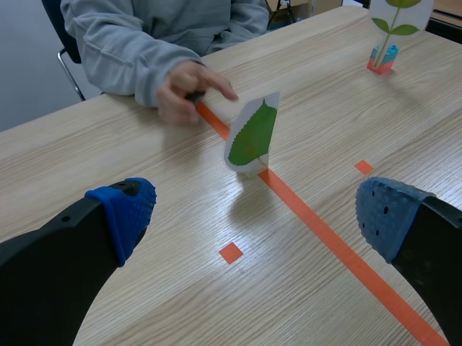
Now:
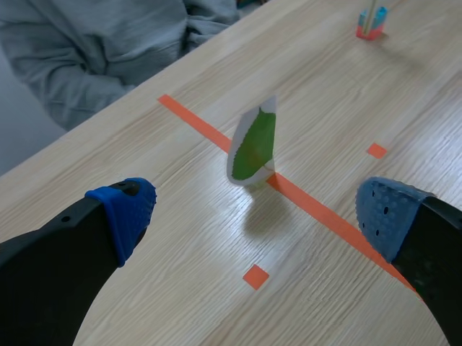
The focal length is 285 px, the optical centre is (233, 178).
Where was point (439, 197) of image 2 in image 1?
hidden
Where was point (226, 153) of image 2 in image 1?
[226, 142]
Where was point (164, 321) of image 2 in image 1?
[139, 276]
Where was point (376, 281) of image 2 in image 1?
[338, 276]
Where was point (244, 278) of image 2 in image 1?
[220, 252]
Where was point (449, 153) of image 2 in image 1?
[427, 181]
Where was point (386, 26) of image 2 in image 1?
[395, 64]
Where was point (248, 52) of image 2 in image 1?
[267, 63]
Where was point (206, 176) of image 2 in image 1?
[205, 160]
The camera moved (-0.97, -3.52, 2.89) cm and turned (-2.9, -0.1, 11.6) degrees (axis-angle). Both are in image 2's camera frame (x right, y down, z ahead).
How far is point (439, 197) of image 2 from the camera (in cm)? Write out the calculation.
Match in image 1: hidden, so can't triangulate
Depth by eye: about 30.1 cm
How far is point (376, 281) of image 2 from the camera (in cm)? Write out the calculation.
Match in image 1: (338, 276)
Lens distortion: small
Corrected for the turn = (338, 276) rotated by (2.9, 0.1, -11.6) degrees = (353, 238)
Disparity in y = 238 - 281 = -43 px
Pixels from centre = 238 - 178 = 60 px
Depth = (focal length * move down - pixels from centre * move ahead) / disparity = (285 * (-3.52) - 60 * 2.89) / (-43) = (-1003.2 - 173.4) / (-43) = -1176.6 / (-43) = 27.4 cm
